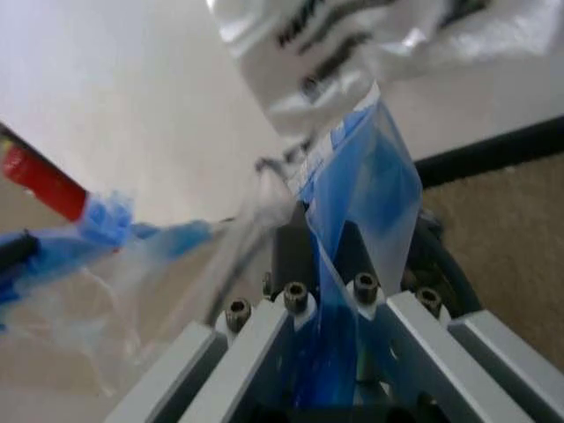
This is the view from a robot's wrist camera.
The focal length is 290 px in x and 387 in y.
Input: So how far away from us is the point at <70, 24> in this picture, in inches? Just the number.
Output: 17.1
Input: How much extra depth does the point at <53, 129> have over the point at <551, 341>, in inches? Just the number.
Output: 11.7
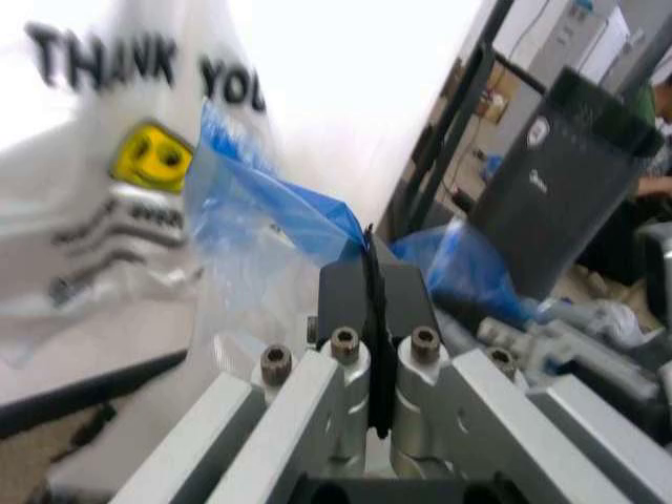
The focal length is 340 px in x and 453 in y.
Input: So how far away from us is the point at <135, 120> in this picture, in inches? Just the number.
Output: 13.7
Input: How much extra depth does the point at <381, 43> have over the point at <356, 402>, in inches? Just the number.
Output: 16.6
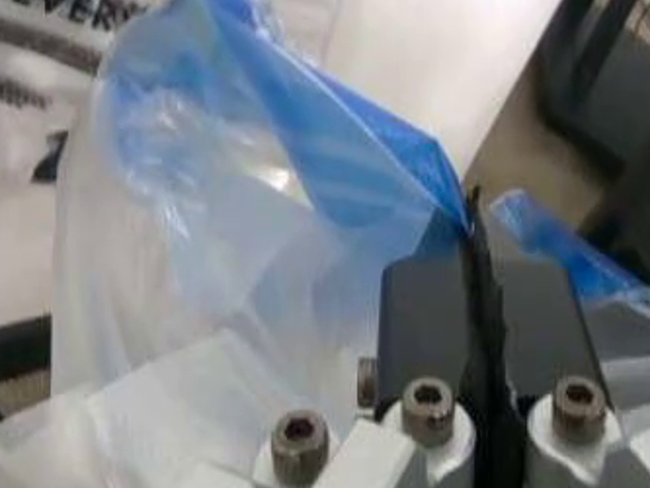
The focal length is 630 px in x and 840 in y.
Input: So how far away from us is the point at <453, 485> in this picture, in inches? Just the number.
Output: 3.3
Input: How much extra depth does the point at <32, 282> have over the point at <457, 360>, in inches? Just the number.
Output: 16.5
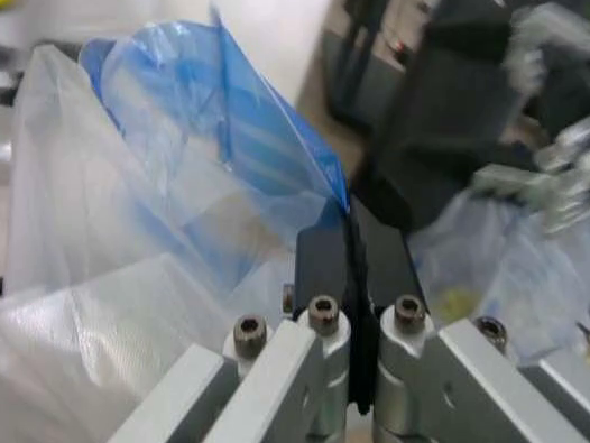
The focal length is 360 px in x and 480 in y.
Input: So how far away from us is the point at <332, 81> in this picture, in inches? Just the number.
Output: 46.3
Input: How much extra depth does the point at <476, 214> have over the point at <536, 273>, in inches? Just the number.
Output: 3.8
